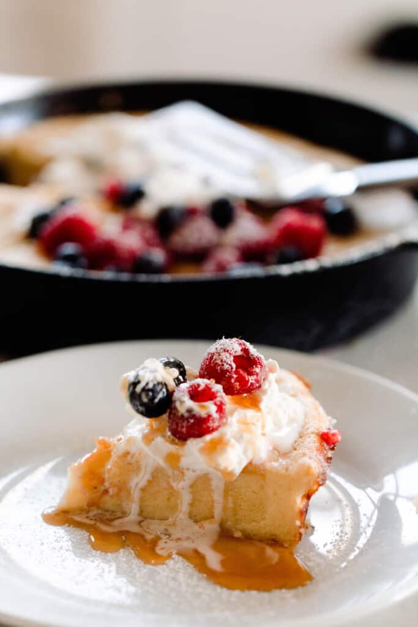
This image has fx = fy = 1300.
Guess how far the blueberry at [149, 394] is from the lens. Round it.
40 centimetres or so.
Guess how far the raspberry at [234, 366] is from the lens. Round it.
42 centimetres or so.
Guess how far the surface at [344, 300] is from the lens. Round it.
54 centimetres or so.
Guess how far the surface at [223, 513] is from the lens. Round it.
42 centimetres or so.
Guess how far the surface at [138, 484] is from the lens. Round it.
42 centimetres or so.
